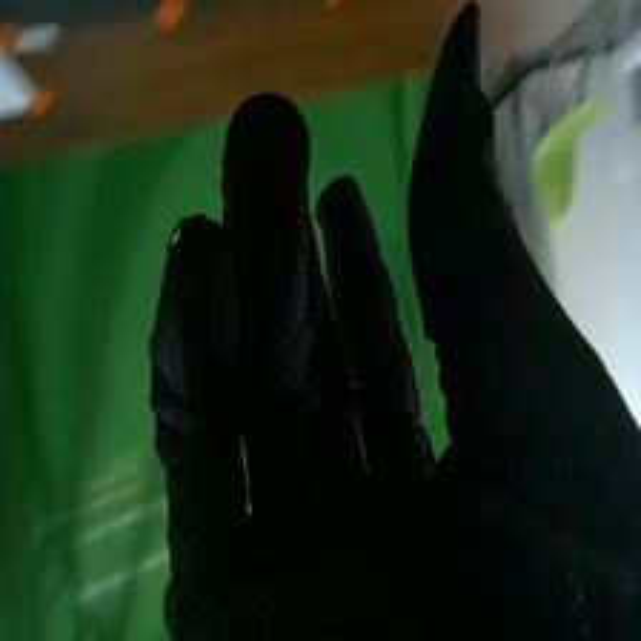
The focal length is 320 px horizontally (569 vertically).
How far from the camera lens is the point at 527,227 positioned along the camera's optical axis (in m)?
2.54

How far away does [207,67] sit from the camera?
31.9cm

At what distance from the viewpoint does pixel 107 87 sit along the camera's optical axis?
299mm

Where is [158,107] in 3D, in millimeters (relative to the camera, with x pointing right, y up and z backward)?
(-175, 126, -341)

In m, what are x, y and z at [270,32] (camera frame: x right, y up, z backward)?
(-0.051, 0.154, -0.308)

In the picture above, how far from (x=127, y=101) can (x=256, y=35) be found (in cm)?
13.6

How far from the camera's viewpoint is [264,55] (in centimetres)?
32.8

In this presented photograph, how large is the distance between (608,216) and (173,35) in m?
3.13

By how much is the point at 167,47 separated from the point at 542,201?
2859 mm

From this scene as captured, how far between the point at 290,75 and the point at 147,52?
14.6 centimetres

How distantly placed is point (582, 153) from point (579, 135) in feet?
0.26

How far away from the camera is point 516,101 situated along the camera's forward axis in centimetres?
242.4

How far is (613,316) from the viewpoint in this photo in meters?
2.46

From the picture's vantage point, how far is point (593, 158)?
2.37 m

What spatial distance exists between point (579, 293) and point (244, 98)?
9.935 feet

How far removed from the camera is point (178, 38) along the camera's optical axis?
0.928 feet

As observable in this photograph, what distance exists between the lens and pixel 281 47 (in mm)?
327

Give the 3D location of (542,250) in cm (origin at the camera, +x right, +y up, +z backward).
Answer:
(169.6, 29.7, -249.0)
